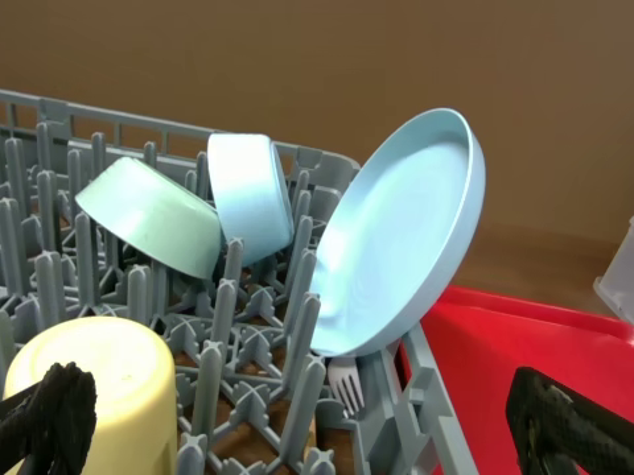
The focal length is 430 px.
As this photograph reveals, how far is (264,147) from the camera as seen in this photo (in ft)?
1.138

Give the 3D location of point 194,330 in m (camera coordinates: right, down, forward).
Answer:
(-0.089, 0.067, 0.307)

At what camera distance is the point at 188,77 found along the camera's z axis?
0.544 metres

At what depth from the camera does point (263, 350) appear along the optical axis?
0.306 meters

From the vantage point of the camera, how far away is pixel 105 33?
1.674 ft

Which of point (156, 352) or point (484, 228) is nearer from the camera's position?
point (156, 352)

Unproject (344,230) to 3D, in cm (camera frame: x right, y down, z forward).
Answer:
(2.3, -0.6, 38.0)

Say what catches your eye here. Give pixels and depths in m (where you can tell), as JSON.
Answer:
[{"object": "plate", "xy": [400, 230], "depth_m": 0.316}, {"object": "white fork", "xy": [344, 387], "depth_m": 0.287}, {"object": "cup", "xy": [102, 384]}]

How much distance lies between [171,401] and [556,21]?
627 mm

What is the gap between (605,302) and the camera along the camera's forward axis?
536 millimetres

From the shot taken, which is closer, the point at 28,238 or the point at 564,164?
the point at 28,238

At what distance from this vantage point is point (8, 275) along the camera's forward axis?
30.3 cm

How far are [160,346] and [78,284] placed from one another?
0.570ft

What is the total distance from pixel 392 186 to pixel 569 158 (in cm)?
44.3

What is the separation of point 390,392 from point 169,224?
17.7 cm

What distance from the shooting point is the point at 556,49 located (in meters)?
0.567

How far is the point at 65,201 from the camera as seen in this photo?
408mm

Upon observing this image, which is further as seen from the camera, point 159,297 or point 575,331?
point 575,331
